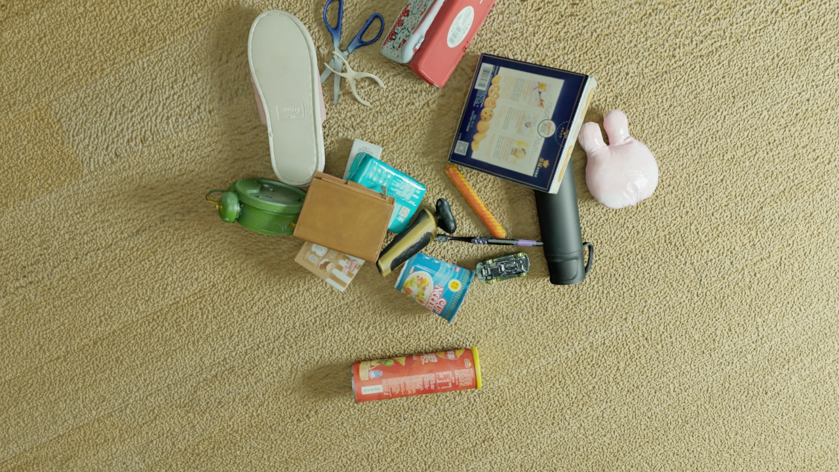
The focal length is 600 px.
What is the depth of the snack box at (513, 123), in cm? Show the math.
Edge pixels: (540, 64), (503, 179)
True size parallel to the image plane ≈ 18.6 cm
Size in the image = √((540 − 503)² + (179 − 64)²) = 121 px
Distance from the camera = focal length × true size / size in the image = 600 × 18.6 / 121 = 92.2 cm
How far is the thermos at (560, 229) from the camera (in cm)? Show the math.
Edge pixels: (565, 170), (588, 272)
True size parallel to the image plane ≈ 17.3 cm
Size in the image = √((588 − 565)² + (272 − 170)²) = 105 px
Distance from the camera = focal length × true size / size in the image = 600 × 17.3 / 105 = 98.9 cm
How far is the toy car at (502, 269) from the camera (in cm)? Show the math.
Edge pixels: (476, 274), (529, 262)
True size parallel to the image plane ≈ 9.2 cm
Size in the image = √((529 − 476)² + (274 − 262)²) = 54 px
Distance from the camera = focal length × true size / size in the image = 600 × 9.2 / 54 = 102.2 cm
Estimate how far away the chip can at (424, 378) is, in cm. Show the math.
Edge pixels: (352, 382), (480, 366)
True size parallel to the image plane ≈ 21.8 cm
Size in the image = √((480 − 352)² + (382 − 366)²) = 129 px
Distance from the camera = focal length × true size / size in the image = 600 × 21.8 / 129 = 101.4 cm
